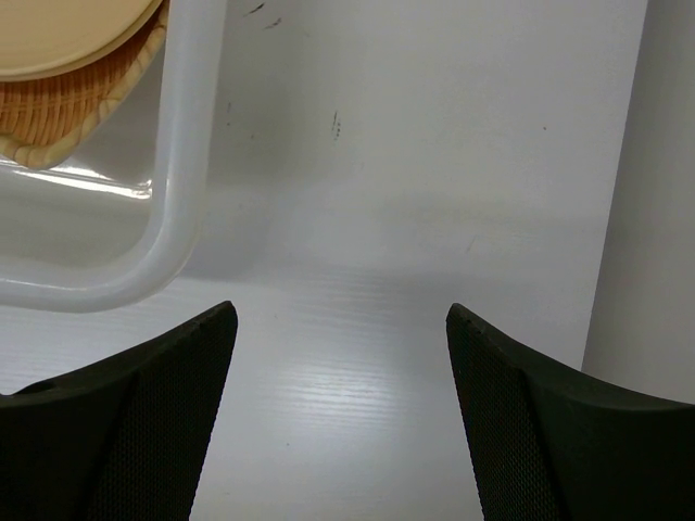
I need the depth offset of pixel 535,211 relative to pixel 220,202, please.
Answer:
Around 4.8 centimeters, I think.
How far off is pixel 270,430 from whoever took this picture?
Answer:
It's roughly 30.5 centimeters from the lens.
What's the distance between pixel 481,371 and pixel 23,35?
Answer:
Approximately 25.2 centimeters.
Which of pixel 481,371 or pixel 616,193 is the shorter distance from the camera?
Answer:
Pixel 481,371, by the look of it.
